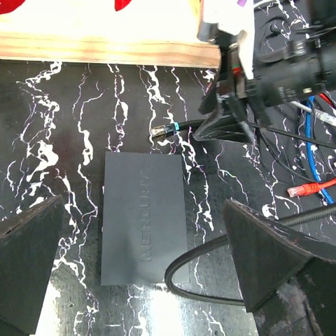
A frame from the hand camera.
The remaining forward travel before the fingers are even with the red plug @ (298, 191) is 149 millimetres.
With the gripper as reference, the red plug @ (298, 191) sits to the right.
